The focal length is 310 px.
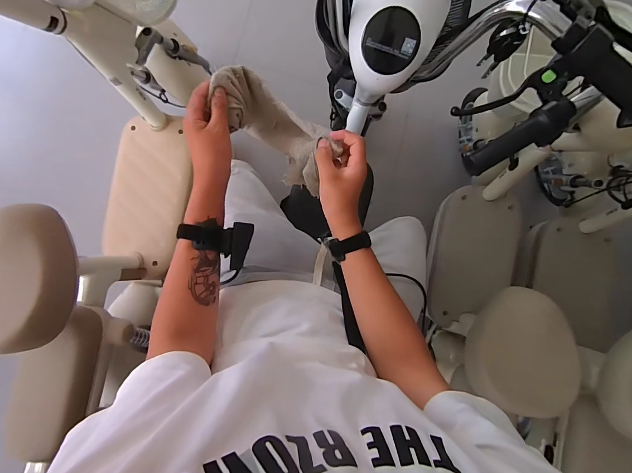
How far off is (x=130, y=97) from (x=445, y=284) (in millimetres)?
1135

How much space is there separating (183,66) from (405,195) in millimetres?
1165

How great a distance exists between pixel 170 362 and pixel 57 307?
430 mm

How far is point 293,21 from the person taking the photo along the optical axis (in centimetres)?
133.2

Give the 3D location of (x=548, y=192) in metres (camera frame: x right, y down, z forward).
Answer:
(1.037, -0.195, 1.409)

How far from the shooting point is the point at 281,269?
0.513 meters

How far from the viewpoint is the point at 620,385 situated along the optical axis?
770mm

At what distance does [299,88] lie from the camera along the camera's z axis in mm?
1500

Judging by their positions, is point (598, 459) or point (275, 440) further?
point (598, 459)

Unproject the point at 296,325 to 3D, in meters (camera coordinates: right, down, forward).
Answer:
(-0.029, 0.128, 0.445)

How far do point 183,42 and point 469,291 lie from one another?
1.267 metres

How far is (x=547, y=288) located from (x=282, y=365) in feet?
4.080

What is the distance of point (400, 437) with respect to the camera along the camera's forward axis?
26.1cm

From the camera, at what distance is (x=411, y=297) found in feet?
2.050

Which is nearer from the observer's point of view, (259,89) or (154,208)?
(259,89)

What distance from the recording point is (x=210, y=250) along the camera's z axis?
418mm

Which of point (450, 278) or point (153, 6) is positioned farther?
point (450, 278)

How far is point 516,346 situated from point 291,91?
137.3 cm

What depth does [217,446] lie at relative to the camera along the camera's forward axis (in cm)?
21.2

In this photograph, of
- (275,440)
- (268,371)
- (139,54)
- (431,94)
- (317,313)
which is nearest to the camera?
(275,440)

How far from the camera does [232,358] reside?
1.229ft

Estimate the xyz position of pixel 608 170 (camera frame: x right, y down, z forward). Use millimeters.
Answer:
(1032, -233, 1117)

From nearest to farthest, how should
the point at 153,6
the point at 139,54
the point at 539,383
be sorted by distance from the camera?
the point at 539,383 < the point at 153,6 < the point at 139,54
